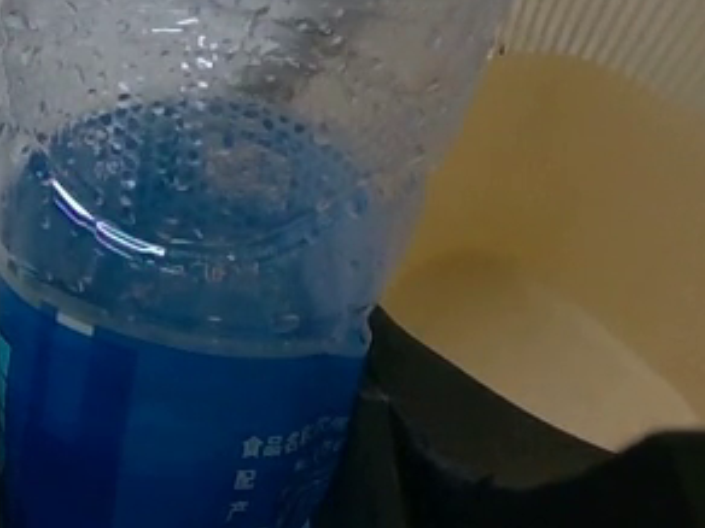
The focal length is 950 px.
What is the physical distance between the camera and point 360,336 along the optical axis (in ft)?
0.344

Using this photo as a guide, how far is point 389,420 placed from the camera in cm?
8.4

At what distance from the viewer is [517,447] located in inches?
3.05

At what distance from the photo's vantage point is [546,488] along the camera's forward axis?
45 mm

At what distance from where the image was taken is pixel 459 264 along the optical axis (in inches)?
21.36
